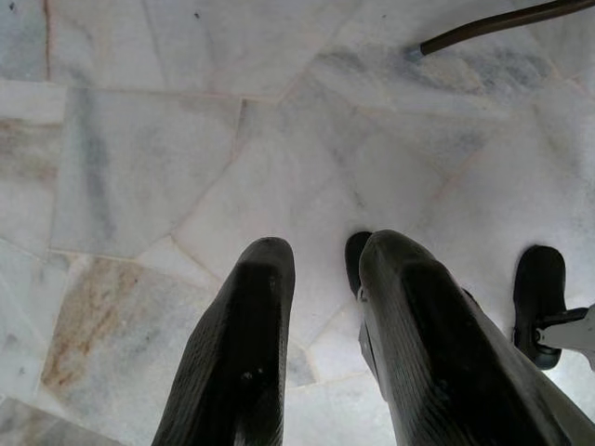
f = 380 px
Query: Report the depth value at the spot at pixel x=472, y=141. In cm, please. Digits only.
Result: 64.2
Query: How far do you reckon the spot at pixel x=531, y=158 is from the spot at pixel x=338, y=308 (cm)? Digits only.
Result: 41.3
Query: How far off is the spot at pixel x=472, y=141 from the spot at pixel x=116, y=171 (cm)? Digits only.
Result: 65.0
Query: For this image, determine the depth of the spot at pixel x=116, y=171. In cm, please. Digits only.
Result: 71.5
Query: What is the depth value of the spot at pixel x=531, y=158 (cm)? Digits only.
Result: 63.4
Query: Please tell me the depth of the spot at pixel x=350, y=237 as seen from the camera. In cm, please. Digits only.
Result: 65.9
